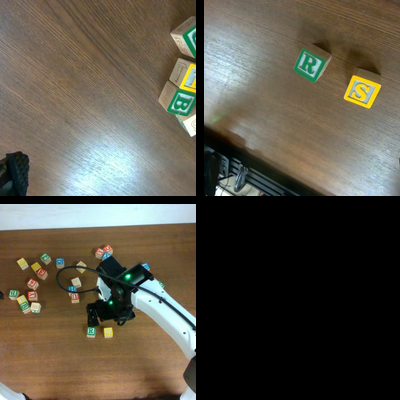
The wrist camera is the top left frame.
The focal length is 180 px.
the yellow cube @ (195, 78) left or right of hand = right
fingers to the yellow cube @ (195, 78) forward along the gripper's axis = 0.114 meters
